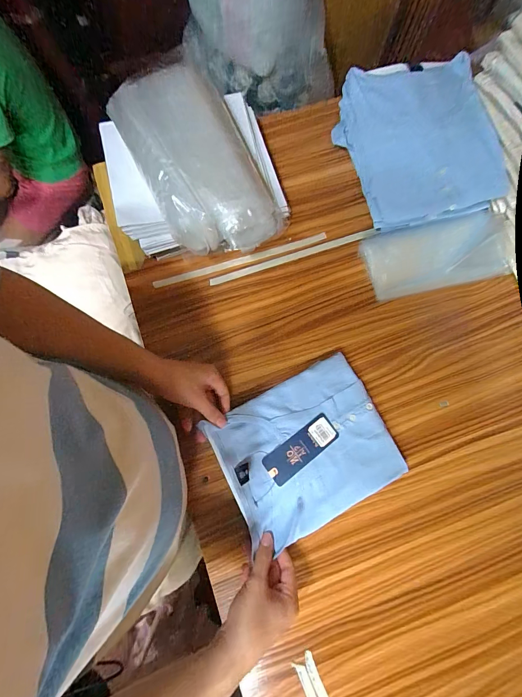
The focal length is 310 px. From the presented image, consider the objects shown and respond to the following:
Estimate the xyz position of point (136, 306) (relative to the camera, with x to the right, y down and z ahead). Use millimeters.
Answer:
(-211, -72, 536)

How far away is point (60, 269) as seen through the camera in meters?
0.744

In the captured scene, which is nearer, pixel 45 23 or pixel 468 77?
pixel 468 77

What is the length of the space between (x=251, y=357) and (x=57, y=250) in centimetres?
57.3

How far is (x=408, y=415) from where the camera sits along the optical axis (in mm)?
510

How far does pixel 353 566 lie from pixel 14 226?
5.035ft

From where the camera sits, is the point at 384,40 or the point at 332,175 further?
the point at 384,40

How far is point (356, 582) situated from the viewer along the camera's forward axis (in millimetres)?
467

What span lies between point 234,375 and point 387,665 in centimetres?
47.2

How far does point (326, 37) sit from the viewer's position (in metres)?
1.136

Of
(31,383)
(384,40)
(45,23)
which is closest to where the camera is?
(31,383)

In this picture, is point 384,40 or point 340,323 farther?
point 384,40

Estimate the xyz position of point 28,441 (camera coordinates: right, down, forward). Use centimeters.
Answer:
(-15.1, 6.0, 20.7)

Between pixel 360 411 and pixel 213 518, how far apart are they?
0.279m

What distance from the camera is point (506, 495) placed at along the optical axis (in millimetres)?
488

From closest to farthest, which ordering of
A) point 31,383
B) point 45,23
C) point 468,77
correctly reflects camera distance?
point 31,383 → point 468,77 → point 45,23

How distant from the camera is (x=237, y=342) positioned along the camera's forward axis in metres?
0.532

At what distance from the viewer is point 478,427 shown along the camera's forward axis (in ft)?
1.662

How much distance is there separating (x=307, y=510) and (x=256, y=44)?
4.186 ft

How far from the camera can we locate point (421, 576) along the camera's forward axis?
0.467m

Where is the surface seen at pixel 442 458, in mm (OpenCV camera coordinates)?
(293, 176, 500)

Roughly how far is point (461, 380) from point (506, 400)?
0.078 m

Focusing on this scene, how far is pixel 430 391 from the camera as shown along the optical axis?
516 mm
